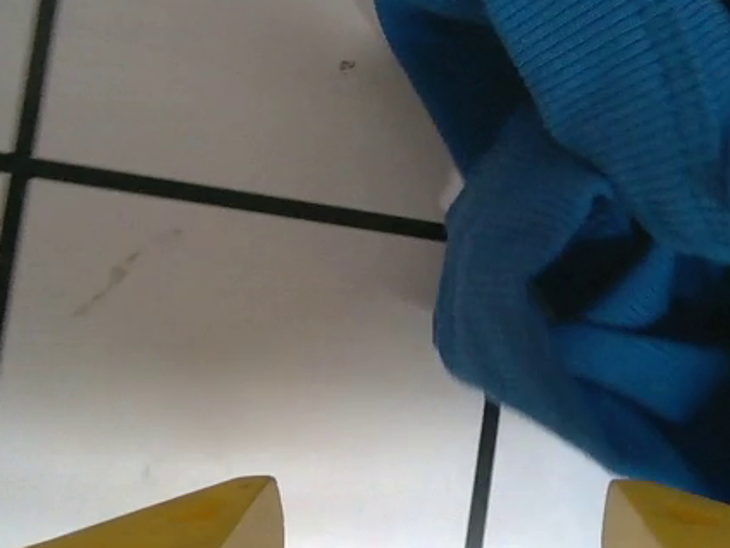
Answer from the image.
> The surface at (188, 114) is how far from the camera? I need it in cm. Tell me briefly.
13.9 centimeters.
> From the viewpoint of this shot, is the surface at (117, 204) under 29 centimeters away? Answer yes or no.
yes
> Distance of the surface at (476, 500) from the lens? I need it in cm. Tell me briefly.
Approximately 14.6 centimeters.
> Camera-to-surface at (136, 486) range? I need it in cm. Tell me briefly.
About 13.8 centimeters from the camera.
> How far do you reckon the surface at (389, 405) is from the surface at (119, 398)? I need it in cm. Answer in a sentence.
It's about 5.3 centimeters.
